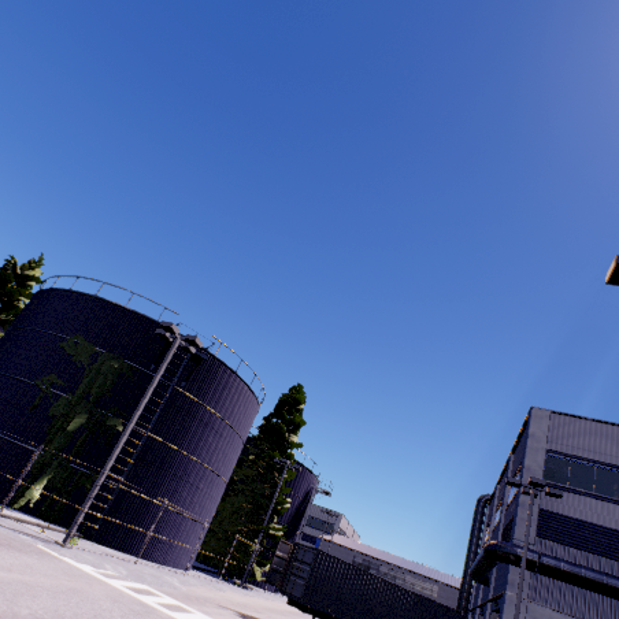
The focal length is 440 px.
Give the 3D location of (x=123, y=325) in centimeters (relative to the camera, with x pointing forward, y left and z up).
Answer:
(2556, 1107, -112)

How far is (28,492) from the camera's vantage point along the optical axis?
1903 cm

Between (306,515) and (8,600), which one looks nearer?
(8,600)

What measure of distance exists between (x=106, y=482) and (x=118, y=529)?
263cm

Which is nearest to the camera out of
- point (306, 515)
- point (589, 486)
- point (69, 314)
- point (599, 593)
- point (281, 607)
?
point (599, 593)

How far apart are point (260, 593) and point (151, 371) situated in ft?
70.9

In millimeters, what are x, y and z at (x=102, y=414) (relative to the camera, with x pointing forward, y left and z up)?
(22925, 11385, -5859)

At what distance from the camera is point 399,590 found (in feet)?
70.2

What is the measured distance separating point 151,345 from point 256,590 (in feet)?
76.6

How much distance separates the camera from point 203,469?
2625cm

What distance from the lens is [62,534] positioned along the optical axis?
18846mm

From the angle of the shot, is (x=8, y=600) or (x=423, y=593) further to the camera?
(x=423, y=593)

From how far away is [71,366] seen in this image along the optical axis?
23.8 m

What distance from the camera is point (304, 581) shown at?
18.9 m

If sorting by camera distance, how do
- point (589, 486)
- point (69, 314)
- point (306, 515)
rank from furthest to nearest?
point (306, 515), point (69, 314), point (589, 486)

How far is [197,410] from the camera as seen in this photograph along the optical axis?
26.2 metres

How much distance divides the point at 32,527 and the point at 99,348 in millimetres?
10172

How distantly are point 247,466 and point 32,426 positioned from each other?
22.7 meters

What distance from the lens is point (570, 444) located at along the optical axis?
23701 mm

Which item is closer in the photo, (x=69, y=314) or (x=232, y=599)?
(x=232, y=599)

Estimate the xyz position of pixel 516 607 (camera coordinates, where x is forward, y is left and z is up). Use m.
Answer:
(18.11, -9.03, -13.11)

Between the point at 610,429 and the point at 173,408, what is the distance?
2433 cm

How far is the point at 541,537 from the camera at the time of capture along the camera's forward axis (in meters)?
21.2
